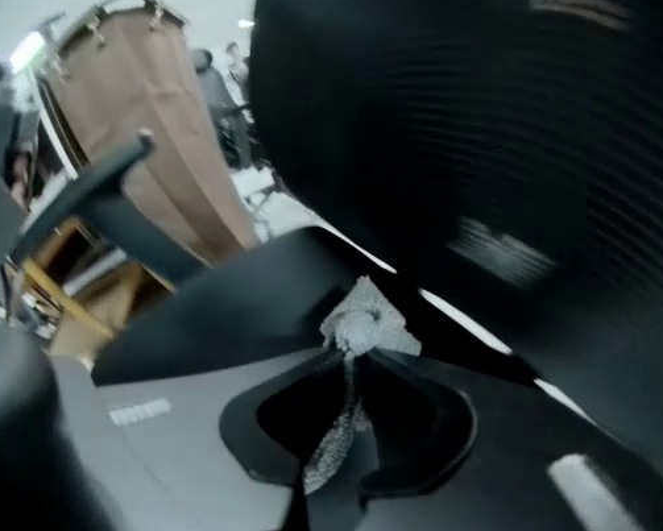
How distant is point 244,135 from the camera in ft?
2.718

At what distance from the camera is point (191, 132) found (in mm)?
439

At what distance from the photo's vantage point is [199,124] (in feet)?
1.601

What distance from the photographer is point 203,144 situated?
50.5cm

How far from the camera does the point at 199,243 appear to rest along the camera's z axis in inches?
23.69

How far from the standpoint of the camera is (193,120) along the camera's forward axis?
0.447 m

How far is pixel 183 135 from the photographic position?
1.318ft

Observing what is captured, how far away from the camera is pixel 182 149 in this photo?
0.397 m

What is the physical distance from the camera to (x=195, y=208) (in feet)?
1.679
